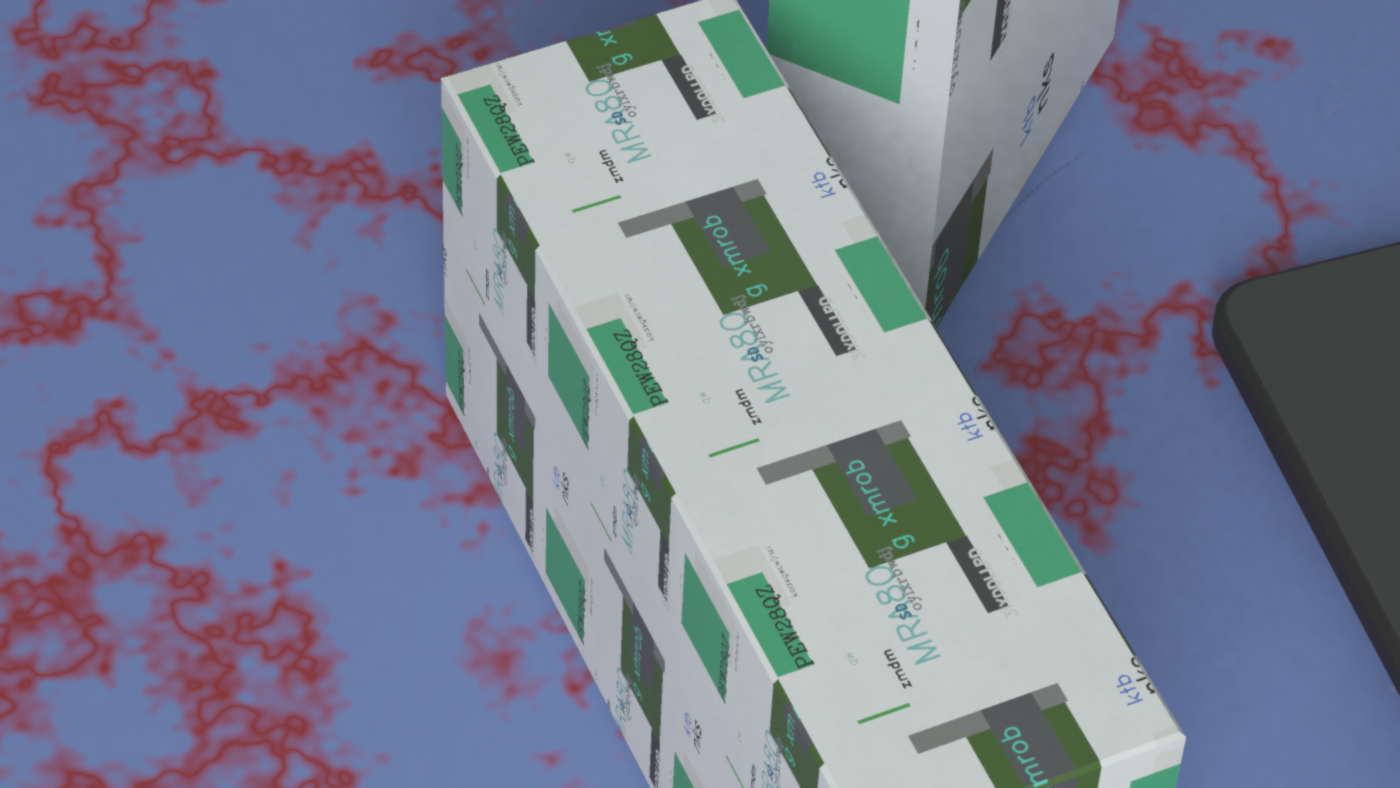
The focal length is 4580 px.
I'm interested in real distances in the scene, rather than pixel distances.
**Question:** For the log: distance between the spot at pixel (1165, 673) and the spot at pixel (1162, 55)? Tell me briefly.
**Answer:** Around 0.149 meters, point to point.

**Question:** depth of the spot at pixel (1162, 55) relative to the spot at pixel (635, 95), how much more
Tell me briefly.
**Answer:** Around 0.129 meters, I think.

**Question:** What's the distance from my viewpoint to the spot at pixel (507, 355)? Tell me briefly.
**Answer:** 0.786 meters, roughly.

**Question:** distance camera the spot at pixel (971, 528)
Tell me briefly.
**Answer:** 0.714 meters.

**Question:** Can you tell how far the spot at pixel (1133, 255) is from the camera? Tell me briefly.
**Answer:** Roughly 0.865 meters.

